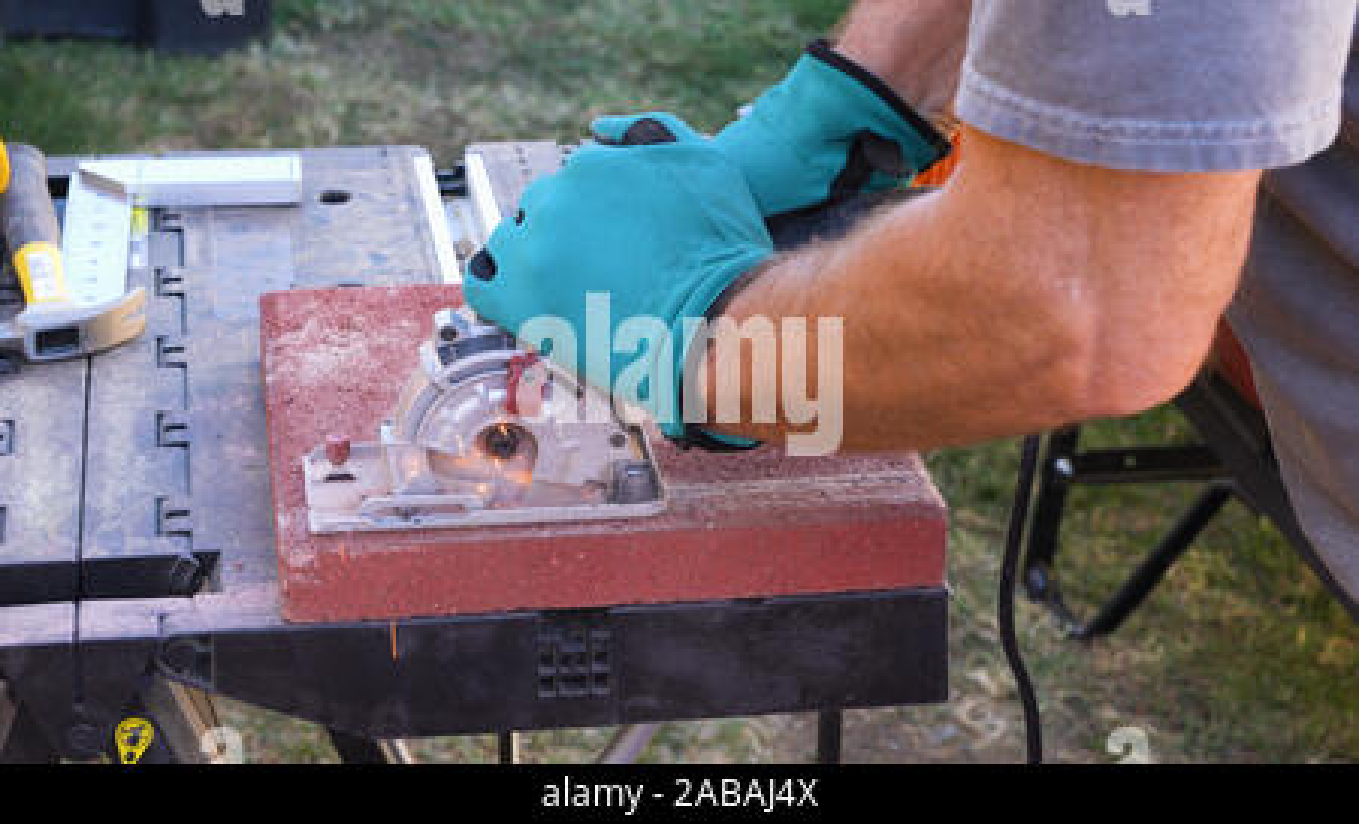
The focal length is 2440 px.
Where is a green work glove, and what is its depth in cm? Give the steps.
Position in the image: (825, 137)
Edges: (599, 131), (940, 134)
Apparent span = √((940 − 599)² + (134 − 131)²) = 341 px
True span ≈ 17.1 cm
Distance = focal length × true span ÷ apparent span = 2440 × 17.1 ÷ 341 = 122.4 cm
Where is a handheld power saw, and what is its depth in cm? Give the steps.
Position in the image: (484, 418)
Edges: (463, 526), (539, 146)
Apparent span = √((539 − 463)² + (526 − 146)²) = 388 px
True span ≈ 18.6 cm
Distance = focal length × true span ÷ apparent span = 2440 × 18.6 ÷ 388 = 117.0 cm
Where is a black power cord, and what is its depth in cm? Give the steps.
Position in the image: (1010, 599)
Edges: (1025, 439), (1031, 762)
Apparent span = √((1031 − 1025)² + (762 − 439)²) = 323 px
True span ≈ 19.3 cm
Distance = focal length × true span ÷ apparent span = 2440 × 19.3 ÷ 323 = 145.8 cm
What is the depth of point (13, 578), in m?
1.154
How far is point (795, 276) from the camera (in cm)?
104.5
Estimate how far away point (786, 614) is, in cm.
118.0
